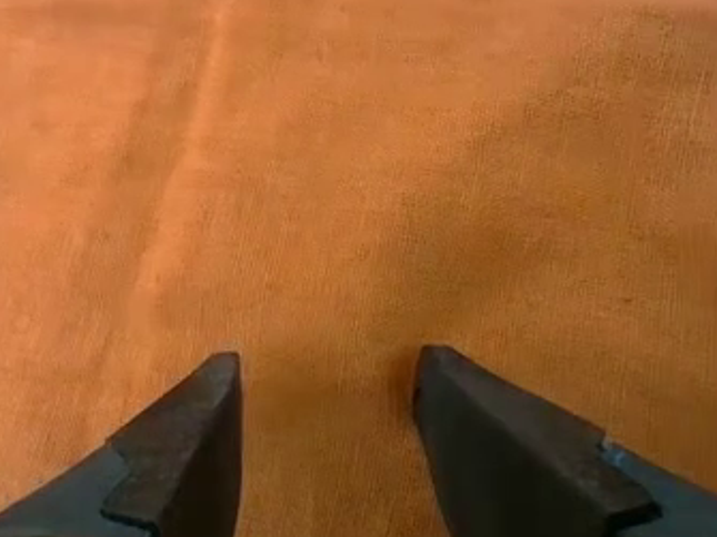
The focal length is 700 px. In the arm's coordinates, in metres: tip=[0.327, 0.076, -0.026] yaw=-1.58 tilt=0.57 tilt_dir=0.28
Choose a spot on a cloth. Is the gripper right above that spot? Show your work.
Cloth: pixel (133, 127)
Where the gripper would land: (339, 397)
Error right in the image ~ -0.043 m
Error up in the image ~ 0.057 m
Image right, in the arm's axes = (cos(yaw), sin(yaw)) = (cos(-1.58), sin(-1.58)) = (-0.009, -1.000)
Image up, in the arm's axes = (-sin(yaw), cos(yaw)) = (1.000, -0.009)
Move = error right * image right + error up * image up = -0.043 * (-0.009, -1.000) + 0.057 * (1.000, -0.009) = (0.057, 0.042) m
Target = tip + move = (0.327, 0.076) + (0.057, 0.042) = (0.384, 0.118) m
Length of the move = sqrt(0.057**2 + 0.042**2) = 0.071 m
Lined up (within 0.02 m)? 0.071 >= 0.02, so no
